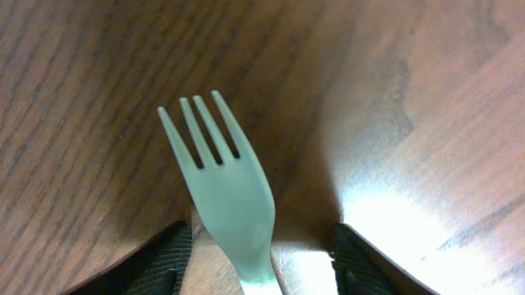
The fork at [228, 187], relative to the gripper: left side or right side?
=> left
